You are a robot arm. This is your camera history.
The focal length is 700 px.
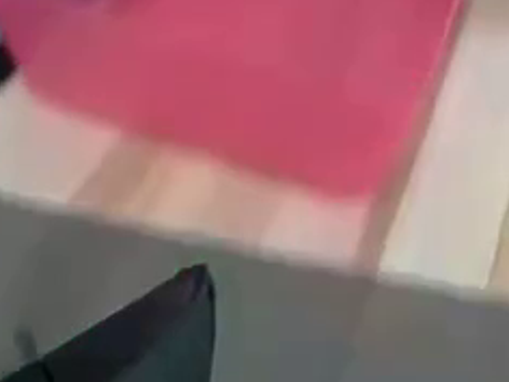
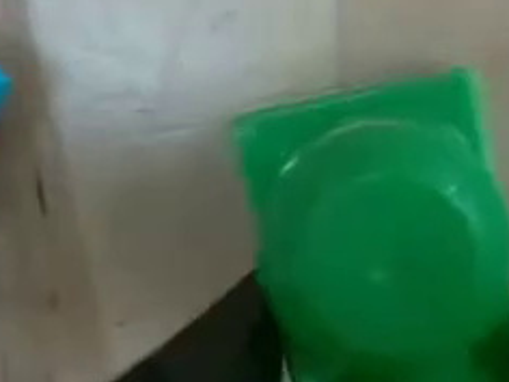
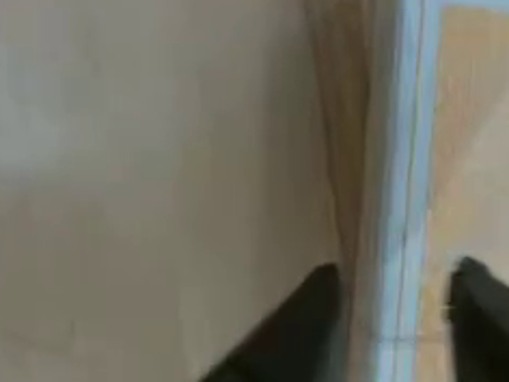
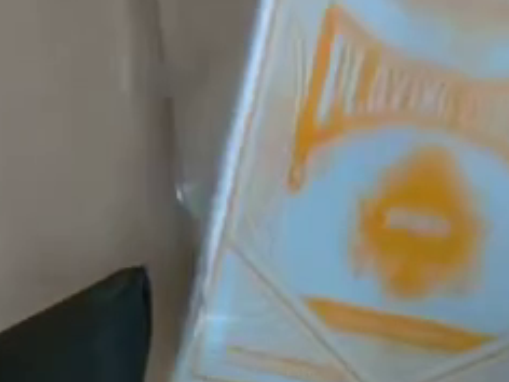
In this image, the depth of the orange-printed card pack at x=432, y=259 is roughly 106 millimeters.
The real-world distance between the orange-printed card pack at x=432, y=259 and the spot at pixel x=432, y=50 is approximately 32 millimeters.
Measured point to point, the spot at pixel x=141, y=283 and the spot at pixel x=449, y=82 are 55 millimeters apart.
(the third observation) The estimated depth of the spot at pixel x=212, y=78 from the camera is 146 millimeters.
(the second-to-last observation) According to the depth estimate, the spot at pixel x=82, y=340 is 149 millimeters from the camera.
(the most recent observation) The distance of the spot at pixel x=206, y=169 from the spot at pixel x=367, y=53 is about 42 millimeters.
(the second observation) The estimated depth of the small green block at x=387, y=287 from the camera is 79 millimeters.
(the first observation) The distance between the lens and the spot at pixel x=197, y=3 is 380 millimeters.
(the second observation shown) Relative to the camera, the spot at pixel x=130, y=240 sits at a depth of 119 millimeters.
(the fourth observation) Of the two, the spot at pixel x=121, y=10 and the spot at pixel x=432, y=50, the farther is the spot at pixel x=121, y=10.
